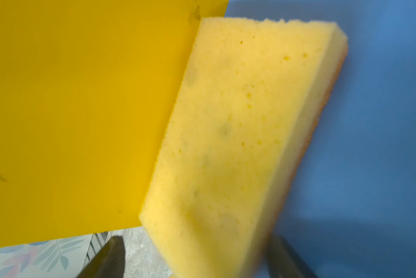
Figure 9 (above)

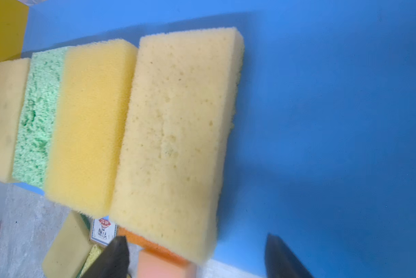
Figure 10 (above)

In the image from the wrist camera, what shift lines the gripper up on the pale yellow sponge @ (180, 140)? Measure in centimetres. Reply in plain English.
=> Slide 0.7 cm to the left and 1.9 cm up.
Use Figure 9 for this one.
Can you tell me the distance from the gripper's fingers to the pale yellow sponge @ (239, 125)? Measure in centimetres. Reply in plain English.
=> 5.1 cm.
